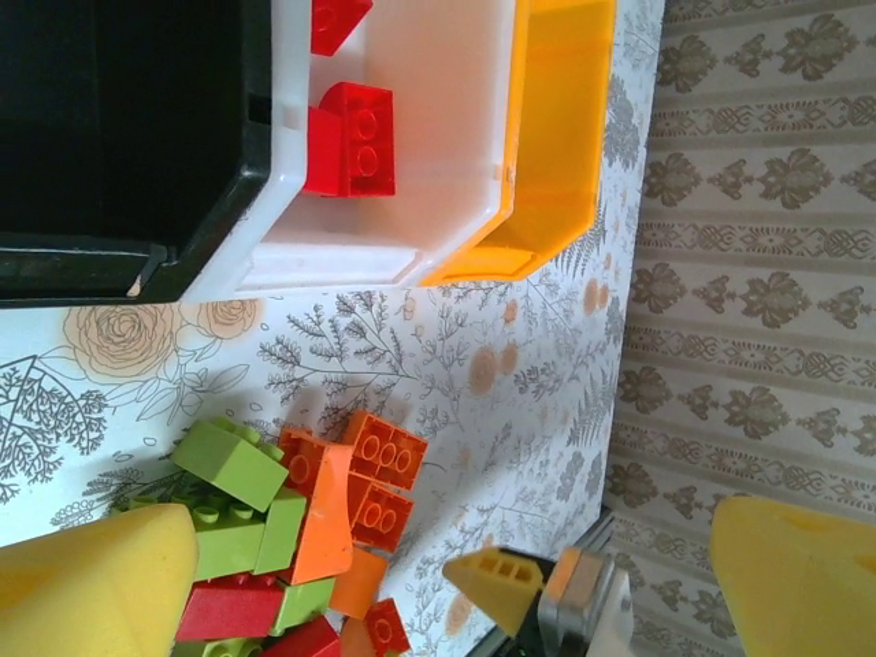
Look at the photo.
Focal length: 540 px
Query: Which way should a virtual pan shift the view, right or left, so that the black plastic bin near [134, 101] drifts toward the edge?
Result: right
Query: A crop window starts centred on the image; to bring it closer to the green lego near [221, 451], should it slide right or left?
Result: left
